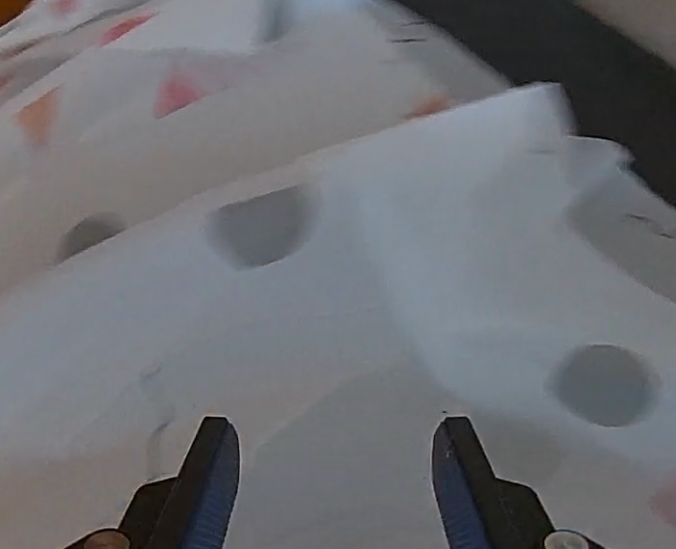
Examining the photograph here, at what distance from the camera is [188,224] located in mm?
176

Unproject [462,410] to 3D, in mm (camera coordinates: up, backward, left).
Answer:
(-44, -185, -40)

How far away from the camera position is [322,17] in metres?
0.285

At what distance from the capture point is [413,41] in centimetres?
28.2

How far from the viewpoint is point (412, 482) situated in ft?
0.584

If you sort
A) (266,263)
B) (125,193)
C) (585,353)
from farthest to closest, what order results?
(125,193) → (266,263) → (585,353)

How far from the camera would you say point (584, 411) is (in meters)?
0.163

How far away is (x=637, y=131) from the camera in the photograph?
0.242 metres

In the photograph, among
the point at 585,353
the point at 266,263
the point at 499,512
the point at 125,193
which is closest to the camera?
the point at 499,512

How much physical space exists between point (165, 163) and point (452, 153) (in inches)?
5.47

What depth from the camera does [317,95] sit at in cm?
26.5

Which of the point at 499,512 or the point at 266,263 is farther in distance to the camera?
the point at 266,263

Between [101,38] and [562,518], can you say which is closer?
[562,518]

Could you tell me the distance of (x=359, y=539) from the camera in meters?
0.172

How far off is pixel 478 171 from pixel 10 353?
0.559ft

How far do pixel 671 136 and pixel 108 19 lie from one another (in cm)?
28.8

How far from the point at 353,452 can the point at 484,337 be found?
5.7cm

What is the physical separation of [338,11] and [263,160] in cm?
10.0

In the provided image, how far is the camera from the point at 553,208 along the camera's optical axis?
0.209 m

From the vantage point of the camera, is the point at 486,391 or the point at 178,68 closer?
the point at 486,391

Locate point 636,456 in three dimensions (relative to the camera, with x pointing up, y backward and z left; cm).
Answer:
(-5.7, -16.2, -9.3)

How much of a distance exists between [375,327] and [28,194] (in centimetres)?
18.3

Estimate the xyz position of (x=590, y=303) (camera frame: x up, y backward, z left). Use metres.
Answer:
(-0.010, -0.188, -0.085)
